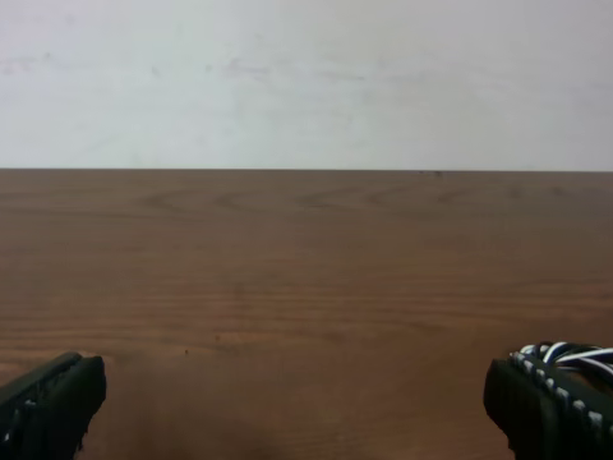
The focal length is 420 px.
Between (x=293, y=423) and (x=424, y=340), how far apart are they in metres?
0.137

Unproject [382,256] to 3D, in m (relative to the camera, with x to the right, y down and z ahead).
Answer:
(0.082, 0.028, 0.450)

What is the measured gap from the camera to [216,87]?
1.789ft

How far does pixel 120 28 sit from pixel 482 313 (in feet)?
1.669

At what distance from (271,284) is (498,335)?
0.206 metres

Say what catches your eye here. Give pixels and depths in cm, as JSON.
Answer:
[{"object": "white wall", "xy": [295, 77], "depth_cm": 56.3}, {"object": "coil", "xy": [602, 364], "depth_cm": 31.9}]

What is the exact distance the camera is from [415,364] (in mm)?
325

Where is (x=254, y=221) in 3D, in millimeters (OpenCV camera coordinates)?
(-60, -10, 483)

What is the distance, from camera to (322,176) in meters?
0.614

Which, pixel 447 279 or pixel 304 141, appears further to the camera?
pixel 304 141

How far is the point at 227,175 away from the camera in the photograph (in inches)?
22.92

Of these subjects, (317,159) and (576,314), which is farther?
(317,159)

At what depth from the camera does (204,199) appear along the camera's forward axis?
1.681 ft

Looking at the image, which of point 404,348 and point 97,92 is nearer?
point 404,348

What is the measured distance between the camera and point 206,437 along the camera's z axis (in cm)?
25.4

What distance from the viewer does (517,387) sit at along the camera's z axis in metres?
0.090

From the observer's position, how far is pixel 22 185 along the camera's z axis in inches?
19.36

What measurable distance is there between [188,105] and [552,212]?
53.2 cm
